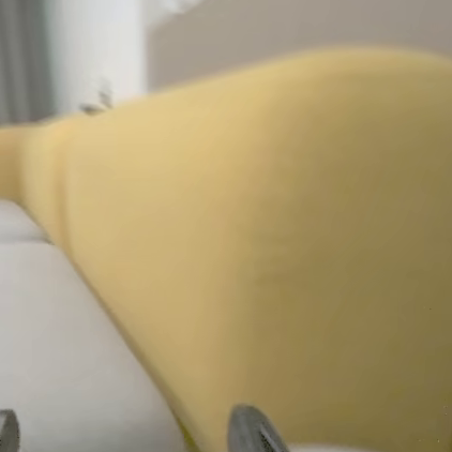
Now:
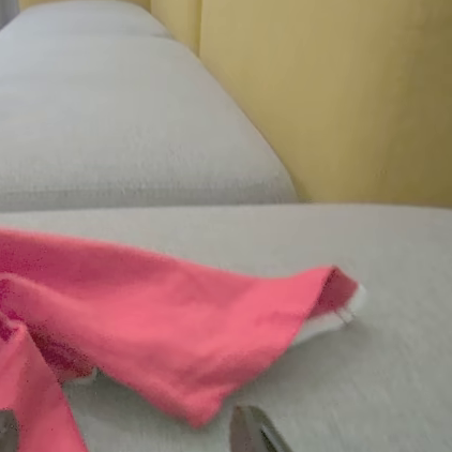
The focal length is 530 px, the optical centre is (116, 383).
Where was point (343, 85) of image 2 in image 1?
[198, 322]
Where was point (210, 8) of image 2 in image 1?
[73, 216]
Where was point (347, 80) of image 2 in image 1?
[201, 319]
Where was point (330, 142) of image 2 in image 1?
[197, 372]
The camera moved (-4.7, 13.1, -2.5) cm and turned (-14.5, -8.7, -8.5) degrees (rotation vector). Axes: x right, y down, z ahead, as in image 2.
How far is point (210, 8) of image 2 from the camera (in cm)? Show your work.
In image 1: (73, 216)
Lens distortion: too large to triangulate
Estimated depth ≈ 120.6 cm
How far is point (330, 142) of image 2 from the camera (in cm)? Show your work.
In image 1: (197, 372)
Lens distortion: small
Corrected for the turn = (197, 372) rotated by (14.5, 8.7, 8.5) degrees = (298, 251)
Parallax in y = 251 - 142 = 109 px
Pixels from centre = 251 - 383 = -132 px
Depth = (focal length · move down - pixels from centre · move ahead) / parallax = (530 · 13.1 - (-132) · (-2.5)) / 109 = (6943 - 330) / 109 = 6613 / 109 = 60.7 cm
